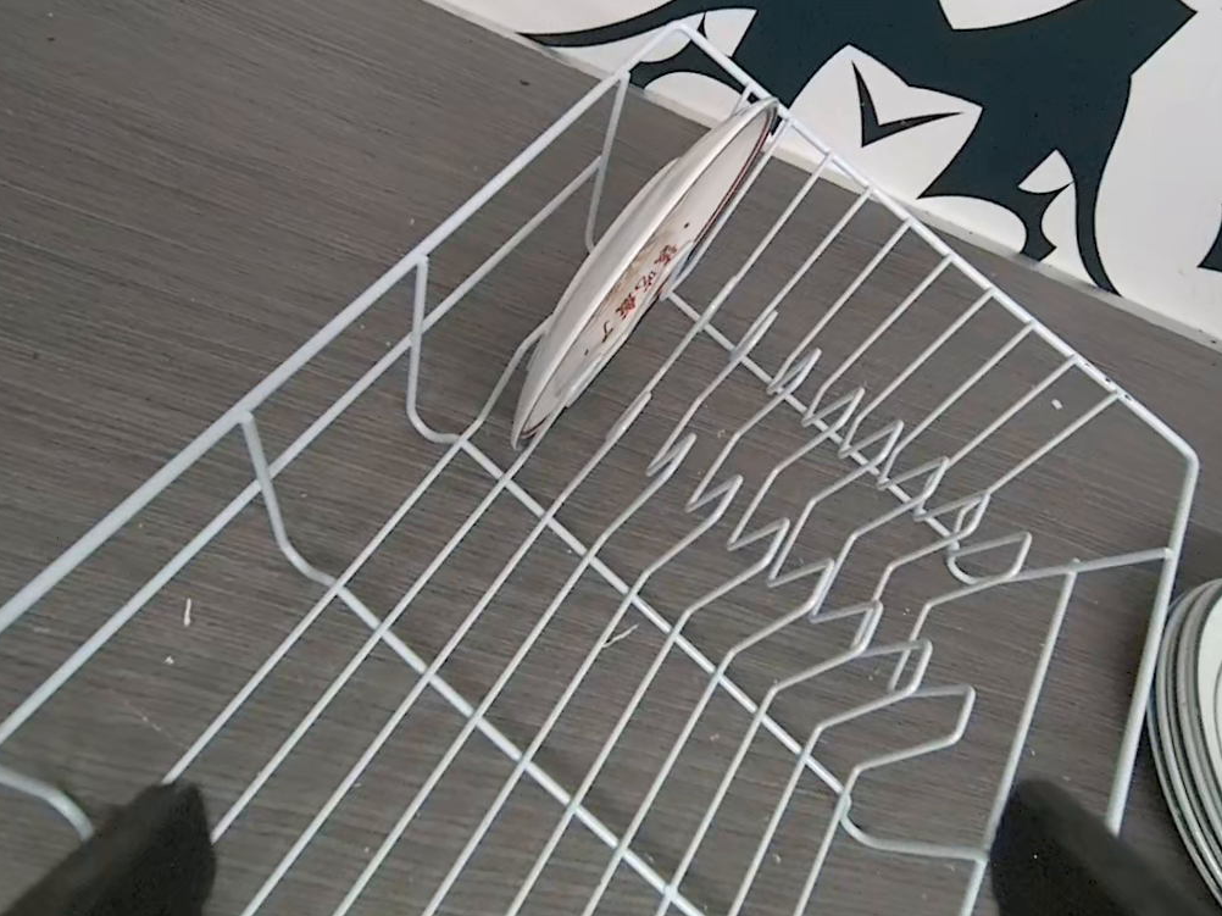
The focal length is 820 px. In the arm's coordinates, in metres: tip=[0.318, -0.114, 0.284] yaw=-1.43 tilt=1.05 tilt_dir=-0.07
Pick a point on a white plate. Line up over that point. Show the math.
White plate: pixel (623, 275)
Spot straight below the gripper: (350, 878)
Offset right in the picture ≈ 0.054 m
Offset up in the picture ≈ 0.166 m
Picture right, in the arm's axes = (cos(yaw), sin(yaw)) = (cos(-1.43), sin(-1.43)) = (0.140, -0.990)
Picture up, in the arm's axes = (-sin(yaw), cos(yaw)) = (0.990, 0.140)
Move = offset right × picture right + offset up × picture up = 0.054 × (0.140, -0.990) + 0.166 × (0.990, 0.140) = (0.172, -0.030) m
New position = tip + move = (0.318, -0.114) + (0.172, -0.030) = (0.490, -0.144) m
Length of the move = √(0.172² + (-0.030)²) = 0.175 m
Lined up before moving (within 0.02 m)? 0.175 ≥ 0.02, so no
